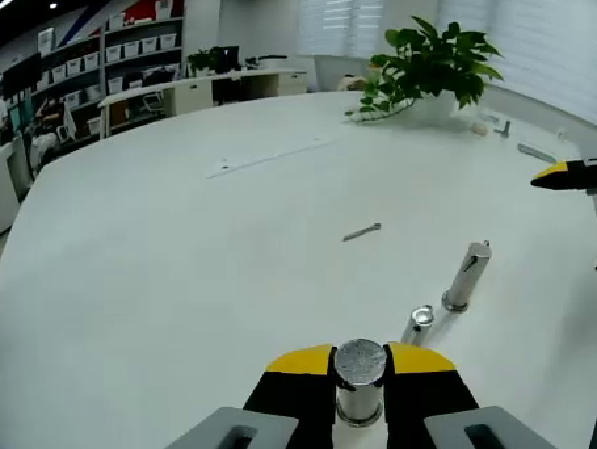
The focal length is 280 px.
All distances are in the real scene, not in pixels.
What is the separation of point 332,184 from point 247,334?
0.268 m

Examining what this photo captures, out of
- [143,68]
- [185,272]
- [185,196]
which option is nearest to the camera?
[185,272]

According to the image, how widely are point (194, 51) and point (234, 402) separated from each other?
5.813m

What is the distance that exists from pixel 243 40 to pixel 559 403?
21.001 ft

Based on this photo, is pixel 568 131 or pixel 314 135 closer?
pixel 314 135

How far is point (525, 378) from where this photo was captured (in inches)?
5.45

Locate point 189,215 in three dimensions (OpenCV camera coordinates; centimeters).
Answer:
(-14.4, -1.1, 34.4)

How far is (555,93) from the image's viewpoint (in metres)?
1.291

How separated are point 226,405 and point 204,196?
0.294m

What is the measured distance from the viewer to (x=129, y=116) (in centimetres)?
393.9

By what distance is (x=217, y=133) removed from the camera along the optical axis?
655mm

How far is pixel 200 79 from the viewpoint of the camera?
2.495m

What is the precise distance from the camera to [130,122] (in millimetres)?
3877

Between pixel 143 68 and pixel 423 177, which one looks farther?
pixel 143 68

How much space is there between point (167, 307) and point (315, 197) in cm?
23.8

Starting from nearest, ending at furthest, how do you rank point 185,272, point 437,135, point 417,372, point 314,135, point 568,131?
point 417,372 < point 185,272 < point 314,135 < point 437,135 < point 568,131

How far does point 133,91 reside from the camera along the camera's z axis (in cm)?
264.3

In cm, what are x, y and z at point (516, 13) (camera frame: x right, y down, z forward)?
(168.9, -182.7, 125.6)

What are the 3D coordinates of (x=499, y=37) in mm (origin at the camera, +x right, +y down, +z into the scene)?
(1609, -1651, 1498)

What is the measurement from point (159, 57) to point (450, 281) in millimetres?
5668

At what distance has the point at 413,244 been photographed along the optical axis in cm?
28.8

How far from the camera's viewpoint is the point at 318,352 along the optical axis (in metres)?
0.101

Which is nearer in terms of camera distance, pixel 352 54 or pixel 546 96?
pixel 546 96
